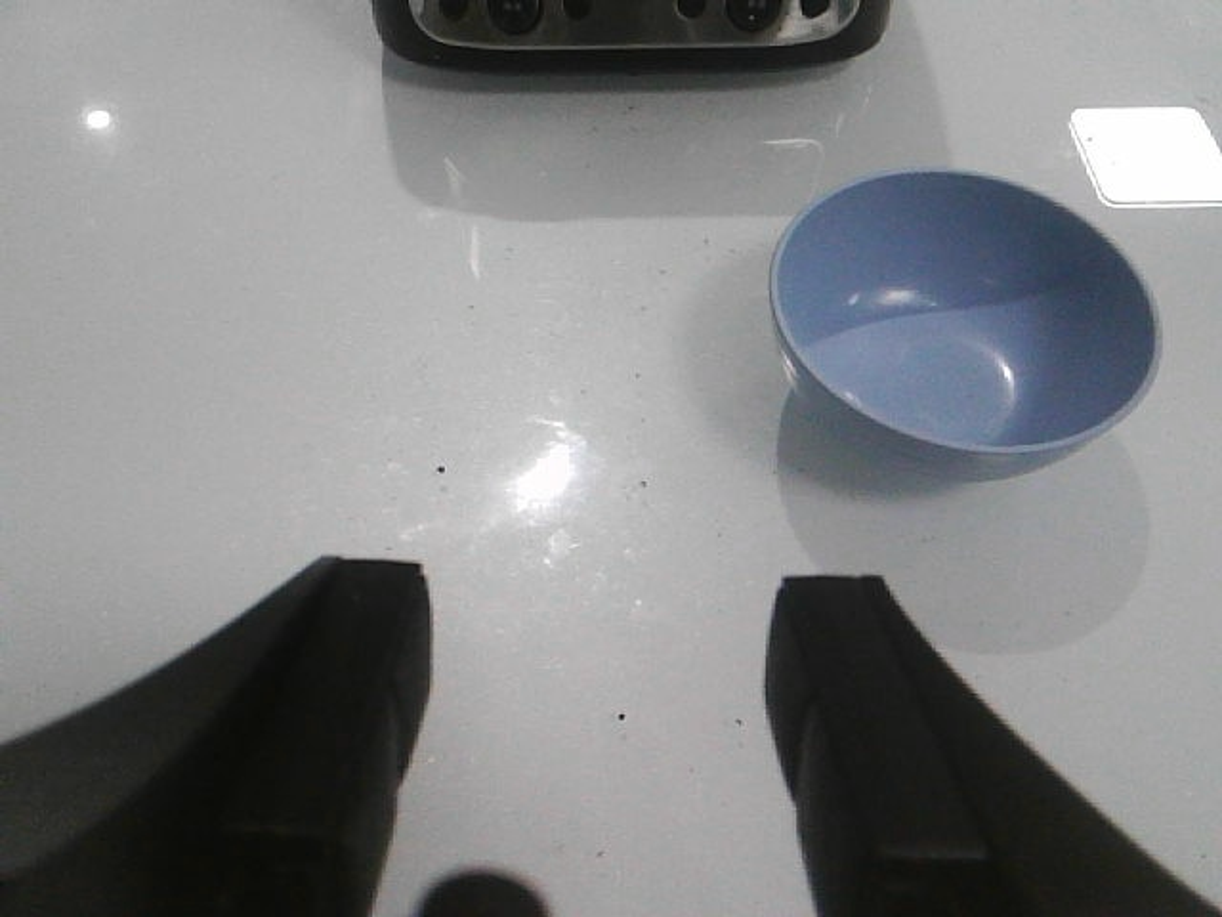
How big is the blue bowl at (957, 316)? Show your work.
Real size ≈ 13.2 cm
Edges: (775, 253), (1147, 388)
Size in the image = √((1147 − 775)² + (388 − 253)²) = 396 px
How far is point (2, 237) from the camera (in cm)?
43.7
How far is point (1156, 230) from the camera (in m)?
0.43
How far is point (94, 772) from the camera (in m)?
0.07
